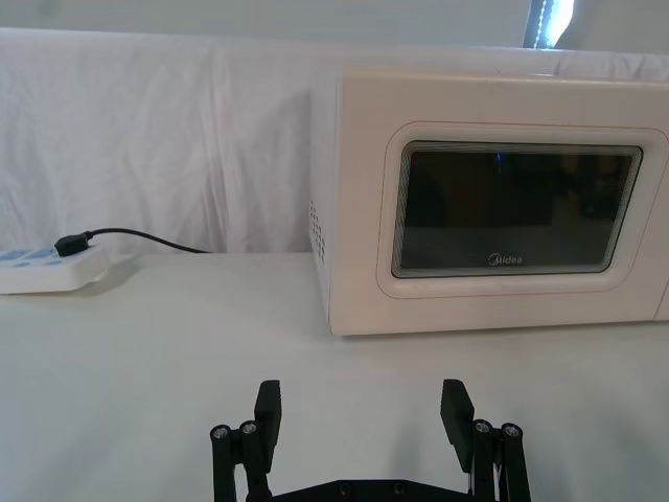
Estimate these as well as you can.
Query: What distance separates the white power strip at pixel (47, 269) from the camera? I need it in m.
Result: 0.475 meters
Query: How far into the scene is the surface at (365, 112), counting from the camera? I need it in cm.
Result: 31.4 centimeters
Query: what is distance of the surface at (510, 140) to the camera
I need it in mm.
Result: 342 millimeters
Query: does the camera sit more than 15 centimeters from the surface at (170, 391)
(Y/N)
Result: Y
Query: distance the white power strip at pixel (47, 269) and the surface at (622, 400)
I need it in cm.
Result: 59.7 centimeters
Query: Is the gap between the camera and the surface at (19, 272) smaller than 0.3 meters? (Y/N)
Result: N
